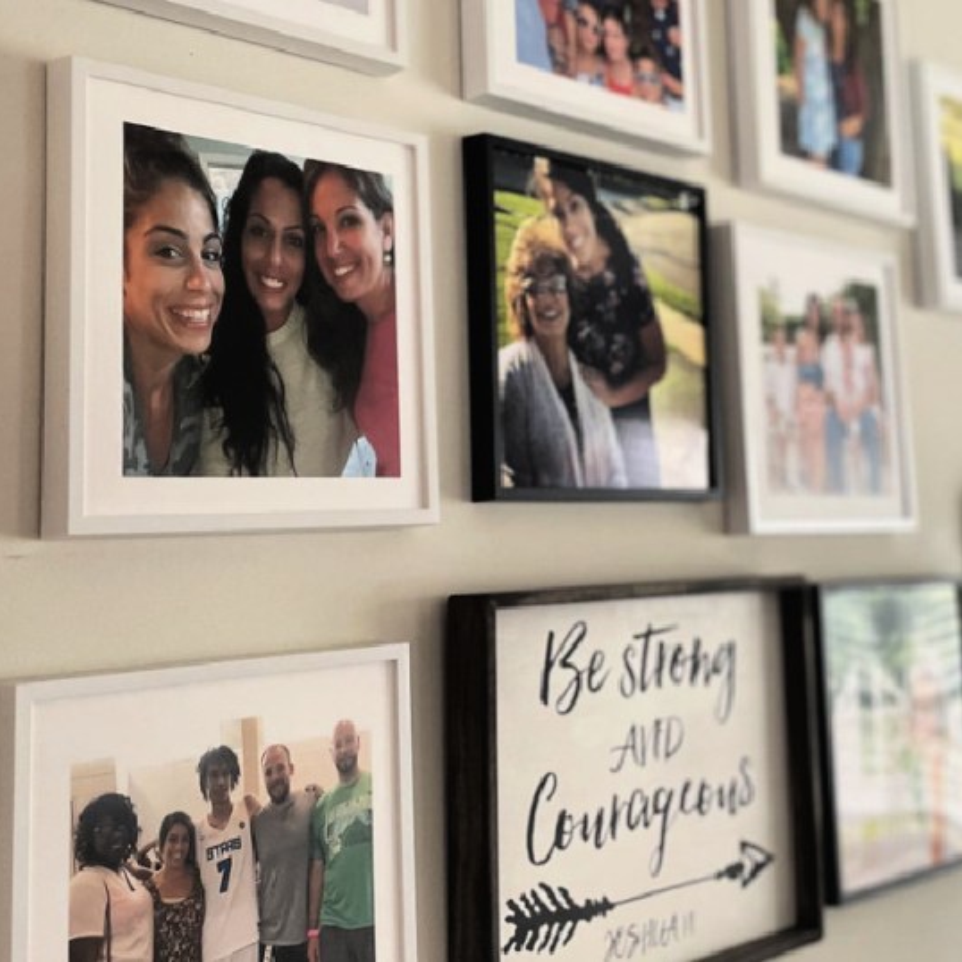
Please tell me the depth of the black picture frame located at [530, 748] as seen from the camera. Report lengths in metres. 0.906 m.
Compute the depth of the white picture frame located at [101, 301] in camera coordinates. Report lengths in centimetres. 75.4 cm.
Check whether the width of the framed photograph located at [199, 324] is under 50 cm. Yes.
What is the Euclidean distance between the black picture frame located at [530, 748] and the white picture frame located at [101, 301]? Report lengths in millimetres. 330 mm.
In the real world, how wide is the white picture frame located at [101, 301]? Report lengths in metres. 0.215 m.
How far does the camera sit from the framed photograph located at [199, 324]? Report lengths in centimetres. 78.5 cm.
